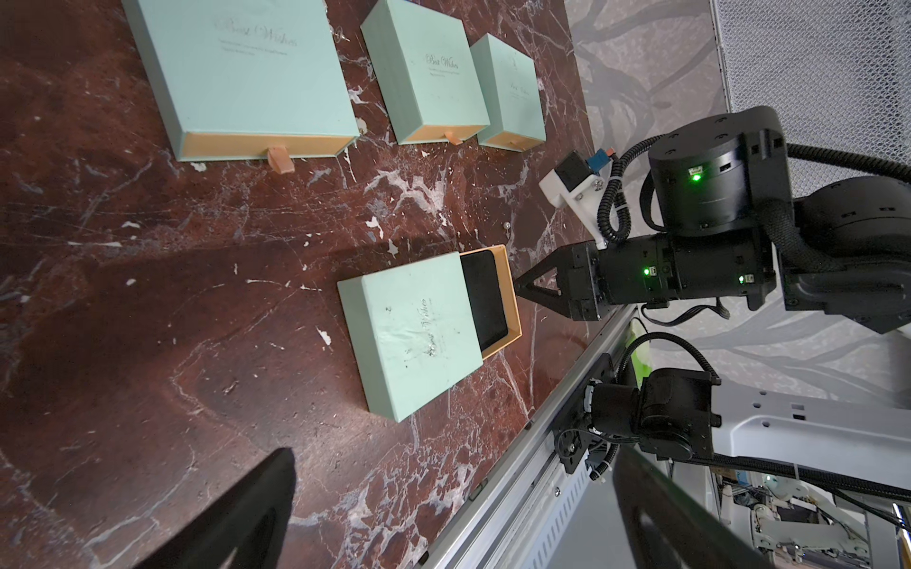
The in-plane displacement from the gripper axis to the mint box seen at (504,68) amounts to 5.5 centimeters right and 12.7 centimeters up.
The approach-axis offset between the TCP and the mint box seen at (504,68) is 34.1 centimeters.
